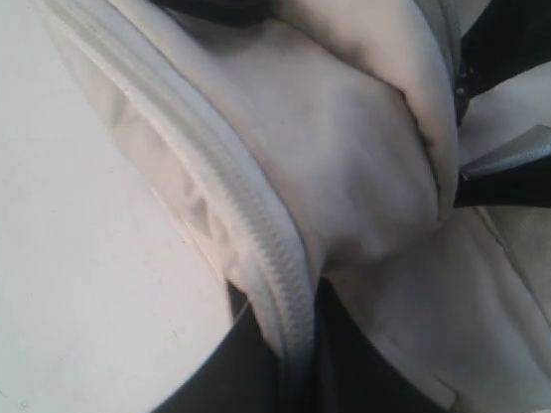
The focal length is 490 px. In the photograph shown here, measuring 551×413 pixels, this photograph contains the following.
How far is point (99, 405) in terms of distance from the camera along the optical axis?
0.27 m

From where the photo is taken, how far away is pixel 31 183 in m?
0.30

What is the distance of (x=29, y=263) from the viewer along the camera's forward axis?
29.0 centimetres

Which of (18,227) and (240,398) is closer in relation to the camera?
(240,398)

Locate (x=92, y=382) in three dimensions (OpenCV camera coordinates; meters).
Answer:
(-0.099, 0.096, 0.276)

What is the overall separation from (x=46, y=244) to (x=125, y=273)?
0.163 feet

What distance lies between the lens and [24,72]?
316mm

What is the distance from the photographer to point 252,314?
98 mm

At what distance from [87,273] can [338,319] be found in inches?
9.05

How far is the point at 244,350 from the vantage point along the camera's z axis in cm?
8.5

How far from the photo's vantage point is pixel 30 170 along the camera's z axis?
0.30m

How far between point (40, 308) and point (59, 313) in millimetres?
11

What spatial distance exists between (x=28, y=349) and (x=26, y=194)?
90mm

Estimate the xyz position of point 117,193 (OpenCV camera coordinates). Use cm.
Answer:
(-9.6, -0.8, 30.1)

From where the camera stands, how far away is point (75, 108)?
0.31m

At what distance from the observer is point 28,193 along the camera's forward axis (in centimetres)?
30.0

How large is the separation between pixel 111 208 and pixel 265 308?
0.23 meters

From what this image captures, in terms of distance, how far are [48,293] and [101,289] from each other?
29mm

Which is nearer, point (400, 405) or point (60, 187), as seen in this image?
point (400, 405)

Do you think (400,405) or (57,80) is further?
(57,80)

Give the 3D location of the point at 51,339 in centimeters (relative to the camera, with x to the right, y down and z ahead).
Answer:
(-12.4, 7.3, 28.0)
